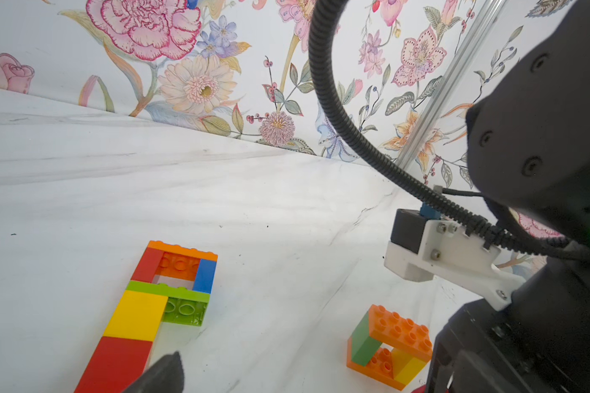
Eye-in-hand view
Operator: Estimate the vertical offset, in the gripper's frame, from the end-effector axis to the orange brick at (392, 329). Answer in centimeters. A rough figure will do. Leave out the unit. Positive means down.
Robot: 12
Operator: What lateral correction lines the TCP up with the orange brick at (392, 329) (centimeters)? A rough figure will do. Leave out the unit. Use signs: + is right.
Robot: 7
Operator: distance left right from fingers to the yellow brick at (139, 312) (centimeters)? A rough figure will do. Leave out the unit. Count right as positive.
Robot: -13
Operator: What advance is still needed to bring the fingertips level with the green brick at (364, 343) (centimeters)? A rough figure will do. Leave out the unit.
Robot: 12
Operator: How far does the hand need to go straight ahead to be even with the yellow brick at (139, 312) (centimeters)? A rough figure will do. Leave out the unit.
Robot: 9
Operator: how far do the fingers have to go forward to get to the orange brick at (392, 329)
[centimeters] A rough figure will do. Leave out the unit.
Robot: 13
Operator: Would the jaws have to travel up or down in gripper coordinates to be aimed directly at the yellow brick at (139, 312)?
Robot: down
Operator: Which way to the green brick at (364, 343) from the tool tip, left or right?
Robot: right
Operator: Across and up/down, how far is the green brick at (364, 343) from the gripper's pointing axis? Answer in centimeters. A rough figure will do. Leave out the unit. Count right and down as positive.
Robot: 4, 14
